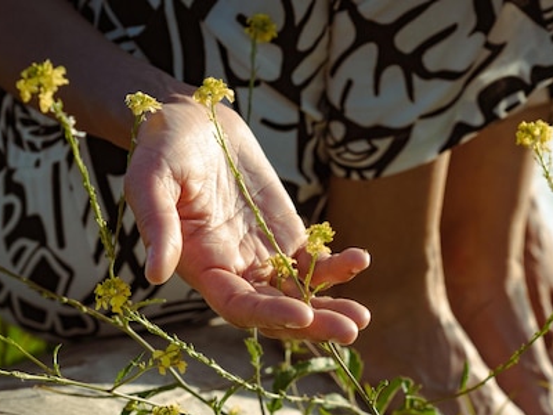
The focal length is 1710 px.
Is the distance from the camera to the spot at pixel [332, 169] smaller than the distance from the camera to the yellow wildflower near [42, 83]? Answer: Nope
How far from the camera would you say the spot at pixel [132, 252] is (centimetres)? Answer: 124.1 cm
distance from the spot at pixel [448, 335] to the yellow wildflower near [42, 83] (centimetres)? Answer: 55.2 cm
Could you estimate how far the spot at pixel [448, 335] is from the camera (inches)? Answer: 52.6 in
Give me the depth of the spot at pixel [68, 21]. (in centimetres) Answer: 113.6 cm
